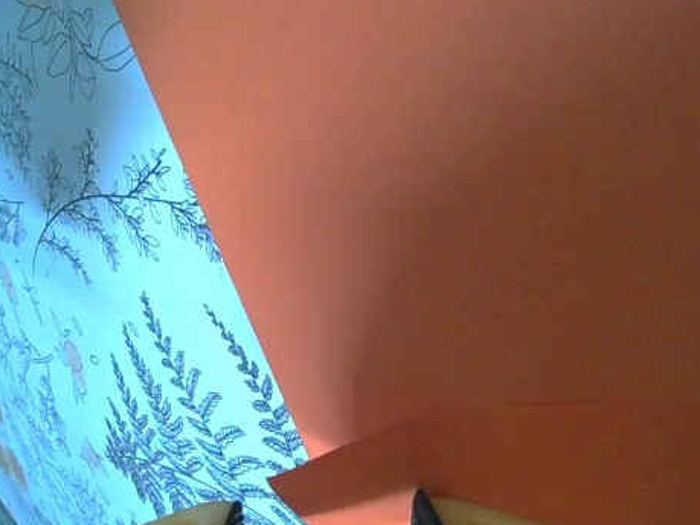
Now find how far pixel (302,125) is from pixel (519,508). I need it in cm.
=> 6.1
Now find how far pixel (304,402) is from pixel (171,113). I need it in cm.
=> 6.0
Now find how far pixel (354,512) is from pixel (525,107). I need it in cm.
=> 6.7
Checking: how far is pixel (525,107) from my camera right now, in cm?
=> 6.4
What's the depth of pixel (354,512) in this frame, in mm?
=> 95
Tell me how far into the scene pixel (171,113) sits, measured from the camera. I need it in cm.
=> 11.3
